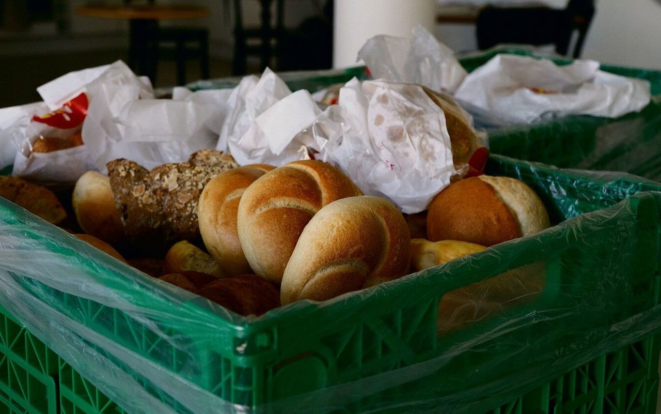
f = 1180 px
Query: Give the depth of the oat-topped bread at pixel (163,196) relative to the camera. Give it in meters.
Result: 1.035 meters, roughly.
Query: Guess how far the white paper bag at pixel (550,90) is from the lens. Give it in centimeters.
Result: Somewhere near 144.8 centimeters.
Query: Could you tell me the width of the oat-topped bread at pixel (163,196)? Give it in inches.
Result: I'd estimate 3.2 inches.
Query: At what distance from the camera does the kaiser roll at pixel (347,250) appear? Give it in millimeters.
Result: Its depth is about 863 millimeters.
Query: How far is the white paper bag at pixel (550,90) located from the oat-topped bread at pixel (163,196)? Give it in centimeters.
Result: Close to 60.1 centimeters.
